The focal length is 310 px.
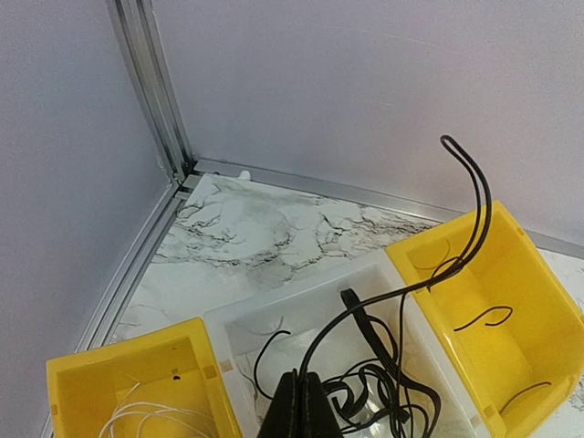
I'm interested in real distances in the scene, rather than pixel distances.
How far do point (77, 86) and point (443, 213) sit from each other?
1.295ft

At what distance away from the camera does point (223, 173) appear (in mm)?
371

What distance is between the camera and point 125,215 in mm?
325

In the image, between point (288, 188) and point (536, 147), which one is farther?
point (288, 188)

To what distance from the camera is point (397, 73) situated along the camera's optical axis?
0.228m

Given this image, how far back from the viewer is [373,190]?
1.119 feet

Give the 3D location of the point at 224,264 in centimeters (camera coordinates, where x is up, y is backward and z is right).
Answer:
(-3.6, -28.0, -6.8)

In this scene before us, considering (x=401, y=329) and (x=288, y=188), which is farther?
(x=288, y=188)

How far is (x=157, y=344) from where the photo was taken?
0.159 metres

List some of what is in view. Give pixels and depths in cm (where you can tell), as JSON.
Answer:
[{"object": "white bin", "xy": [292, 290], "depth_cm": 18.1}, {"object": "black cable", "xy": [481, 220]}]

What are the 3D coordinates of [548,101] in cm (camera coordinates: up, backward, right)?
(10.6, -18.9, 21.6)

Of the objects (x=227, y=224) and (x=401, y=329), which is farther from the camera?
(x=227, y=224)

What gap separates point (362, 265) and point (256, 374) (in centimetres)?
11.8

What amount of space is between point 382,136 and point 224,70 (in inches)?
6.68

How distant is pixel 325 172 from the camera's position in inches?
13.58

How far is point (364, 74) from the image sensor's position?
239 millimetres

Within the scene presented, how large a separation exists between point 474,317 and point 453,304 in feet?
0.081

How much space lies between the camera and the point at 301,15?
0.694 feet
